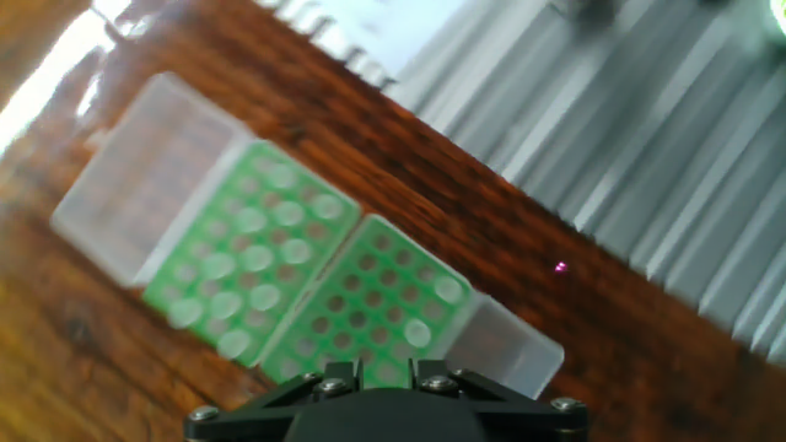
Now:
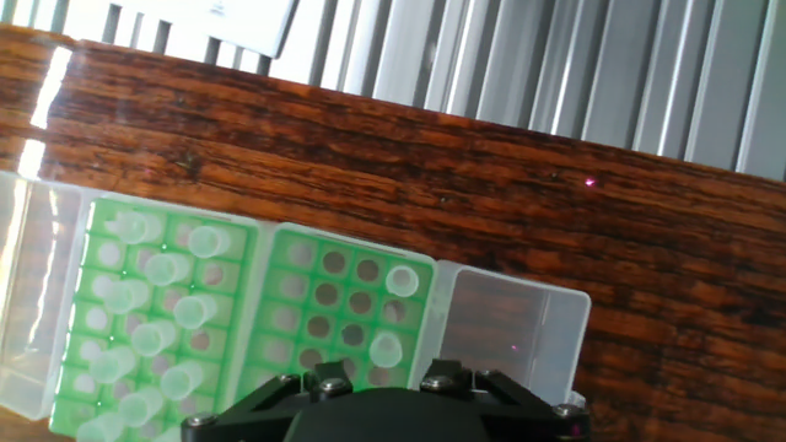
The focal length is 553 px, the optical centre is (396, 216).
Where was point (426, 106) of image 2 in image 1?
[489, 166]
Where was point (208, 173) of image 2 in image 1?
[304, 145]
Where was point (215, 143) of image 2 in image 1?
[321, 125]
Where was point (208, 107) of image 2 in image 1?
[328, 96]
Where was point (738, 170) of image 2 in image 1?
[700, 311]
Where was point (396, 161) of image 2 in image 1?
[451, 198]
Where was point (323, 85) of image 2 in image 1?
[421, 117]
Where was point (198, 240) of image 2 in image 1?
[318, 202]
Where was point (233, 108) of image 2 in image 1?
[347, 105]
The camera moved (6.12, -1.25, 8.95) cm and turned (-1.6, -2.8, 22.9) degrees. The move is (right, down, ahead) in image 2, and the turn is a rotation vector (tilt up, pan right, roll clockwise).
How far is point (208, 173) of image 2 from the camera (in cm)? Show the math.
Match in image 1: (304, 145)
Lens distortion: small
Without the rotation = (304, 145) rotated by (1.6, 2.8, -22.9) degrees = (307, 166)
Parallax in x = 307 - 208 = 99 px
Pixels from centre = 307 - 396 = -89 px
Depth = (focal length * move right - pixels from centre * move ahead) / parallax = (553 * 6.12 - (-89) * 8.95) / 99 = (3384.36 - (-796.55)) / 99 = 4180.91 / 99 = 42.2 cm
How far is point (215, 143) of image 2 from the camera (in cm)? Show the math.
Match in image 1: (321, 125)
Lens distortion: small
Without the rotation = (321, 125) rotated by (1.6, 2.8, -22.9) degrees = (315, 141)
Parallax in x = 315 - 215 = 100 px
Pixels from centre = 315 - 396 = -81 px
Depth = (focal length * move right - pixels from centre * move ahead) / parallax = (553 * 6.12 - (-81) * 8.95) / 100 = (3384.36 - (-724.95)) / 100 = 4109.31 / 100 = 41.1 cm
